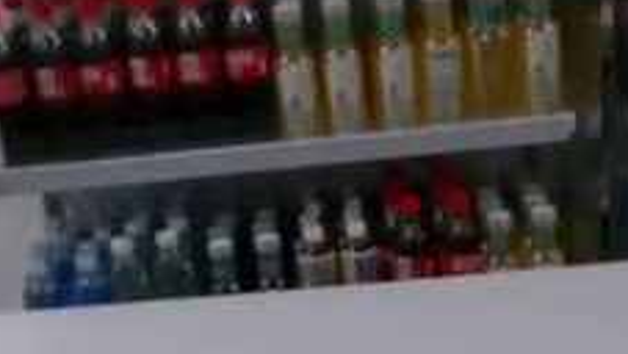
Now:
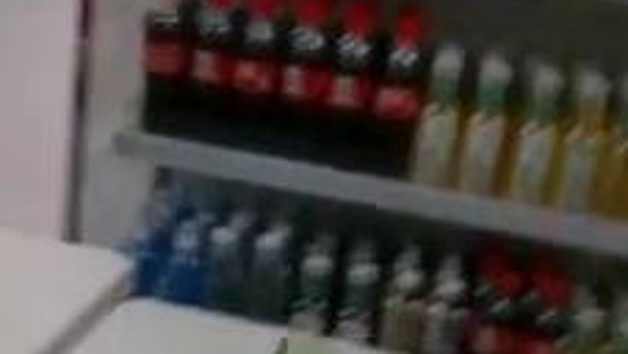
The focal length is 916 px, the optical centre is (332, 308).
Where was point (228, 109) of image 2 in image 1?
[83, 119]
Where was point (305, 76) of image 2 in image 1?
[150, 63]
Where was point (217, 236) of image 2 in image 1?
[114, 248]
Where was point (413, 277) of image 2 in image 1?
[319, 230]
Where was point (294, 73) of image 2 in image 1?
[138, 64]
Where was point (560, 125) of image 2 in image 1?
[412, 39]
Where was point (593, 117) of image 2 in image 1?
[442, 21]
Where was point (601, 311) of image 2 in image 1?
[509, 209]
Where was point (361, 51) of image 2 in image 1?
[197, 23]
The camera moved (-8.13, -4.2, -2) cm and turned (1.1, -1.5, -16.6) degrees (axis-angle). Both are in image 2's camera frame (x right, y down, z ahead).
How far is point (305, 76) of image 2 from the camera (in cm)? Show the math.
In image 1: (150, 63)
Lens distortion: small
With the camera's turn undone = (150, 63) rotated by (-1.1, 1.5, 16.6) degrees = (250, 45)
Parallax in x = 250 - 305 = -55 px
Pixels from centre = 250 - 332 = -82 px
Depth = (focal length * move right - pixels from centre * move ahead) / parallax = (916 * (-8.13) - (-82) * (-2)) / (-55) = (-7447.08 - 164) / (-55) = -7611.08 / (-55) = 138.4 cm
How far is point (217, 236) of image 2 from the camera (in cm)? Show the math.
In image 1: (114, 248)
Lens distortion: small
With the camera's turn undone = (114, 248) rotated by (-1.1, 1.5, 16.6) degrees = (163, 210)
Parallax in x = 163 - 217 = -54 px
Pixels from centre = 163 - 332 = -169 px
Depth = (focal length * move right - pixels from centre * move ahead) / parallax = (916 * (-8.13) - (-169) * (-2)) / (-54) = (-7447.08 - 338) / (-54) = -7785.08 / (-54) = 144.2 cm
